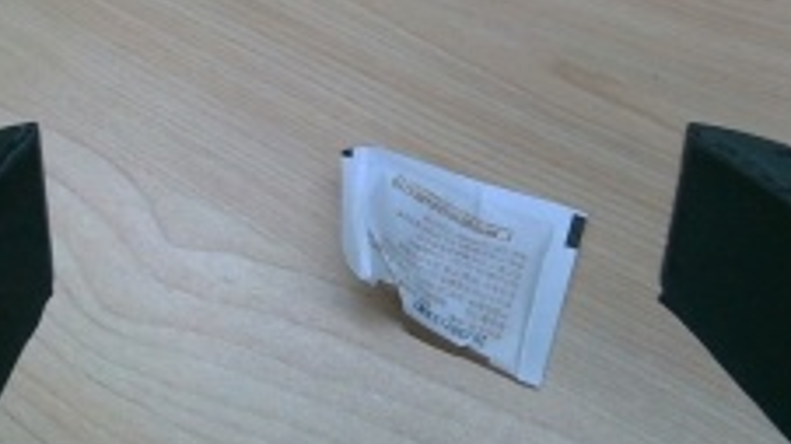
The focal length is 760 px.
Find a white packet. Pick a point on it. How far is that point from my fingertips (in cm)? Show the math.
Where the fingertips would meet: at (352, 169), depth ≈ 11.2 cm
White packet: at (456, 239), depth ≈ 20.2 cm
Forward = object depth - fingertip depth = 20.2 - 11.2 = 9.0 cm
Right of the fingertips ≈ 3.5 cm
Down from the fingertips ≈ 2.5 cm
Total distance = sqrt(forward^2 + right^2 + down^2) = sqrt(9.0^2 + 3.5^2 + 2.5^2) = 10.0 cm
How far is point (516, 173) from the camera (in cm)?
21.7
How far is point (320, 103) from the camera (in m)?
0.237
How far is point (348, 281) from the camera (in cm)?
20.4
